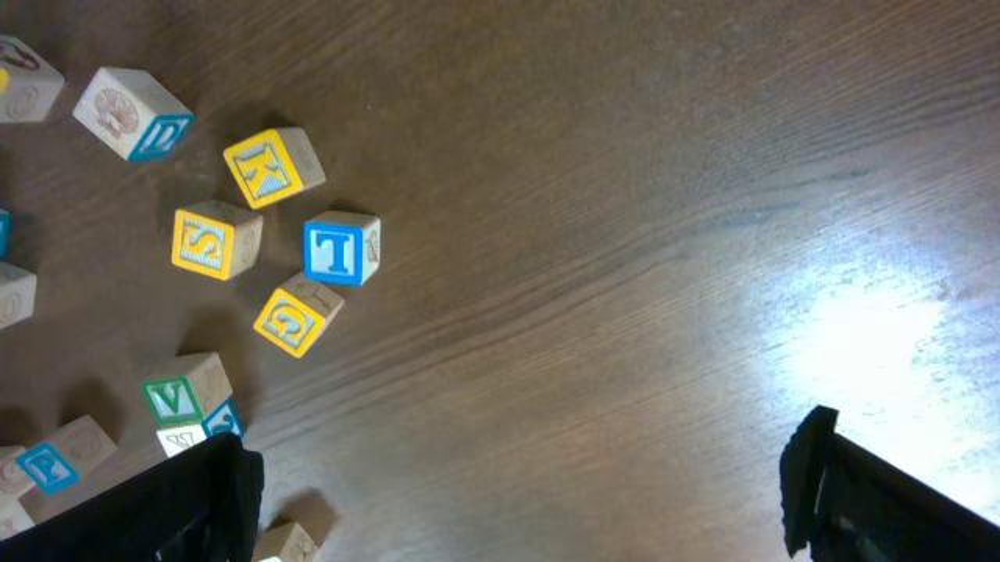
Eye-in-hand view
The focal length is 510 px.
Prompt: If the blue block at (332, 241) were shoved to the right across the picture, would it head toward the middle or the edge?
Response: The middle.

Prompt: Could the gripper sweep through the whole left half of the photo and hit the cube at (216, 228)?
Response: Yes.

